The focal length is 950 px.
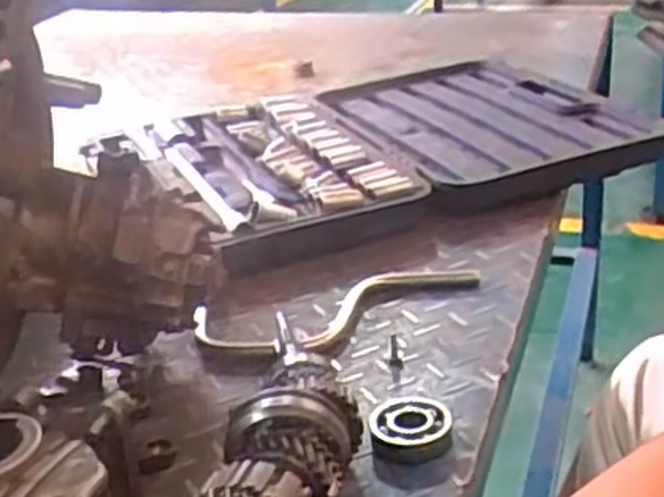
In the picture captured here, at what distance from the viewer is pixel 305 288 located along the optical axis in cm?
83.1

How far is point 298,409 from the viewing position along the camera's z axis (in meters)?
0.530

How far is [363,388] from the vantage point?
2.194ft

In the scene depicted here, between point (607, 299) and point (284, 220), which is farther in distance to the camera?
point (607, 299)

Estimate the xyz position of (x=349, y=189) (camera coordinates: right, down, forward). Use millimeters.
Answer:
(17, -56, 909)

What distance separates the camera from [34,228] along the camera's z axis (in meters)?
0.701

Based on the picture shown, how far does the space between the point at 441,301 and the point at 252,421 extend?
0.969 feet

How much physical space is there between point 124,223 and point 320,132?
0.468m

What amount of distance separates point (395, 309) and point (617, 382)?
0.600ft

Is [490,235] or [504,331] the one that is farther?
[490,235]

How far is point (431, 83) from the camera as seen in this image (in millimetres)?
1270

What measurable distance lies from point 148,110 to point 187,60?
0.235 metres

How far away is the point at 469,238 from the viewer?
897 mm

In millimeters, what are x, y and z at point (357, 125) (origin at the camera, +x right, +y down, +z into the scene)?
(29, -142, 1113)

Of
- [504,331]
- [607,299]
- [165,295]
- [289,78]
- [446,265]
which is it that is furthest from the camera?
[607,299]

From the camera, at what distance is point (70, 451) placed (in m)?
0.470

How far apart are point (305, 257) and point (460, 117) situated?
1.173 feet

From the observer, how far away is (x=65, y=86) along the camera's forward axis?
0.685 meters

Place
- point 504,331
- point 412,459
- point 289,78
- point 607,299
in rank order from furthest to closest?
point 607,299 → point 289,78 → point 504,331 → point 412,459

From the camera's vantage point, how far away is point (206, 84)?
4.826 feet

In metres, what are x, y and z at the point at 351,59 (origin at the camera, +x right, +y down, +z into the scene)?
(0.031, -0.305, 1.548)

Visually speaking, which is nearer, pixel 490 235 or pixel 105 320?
pixel 105 320

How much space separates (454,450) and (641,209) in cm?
230.9
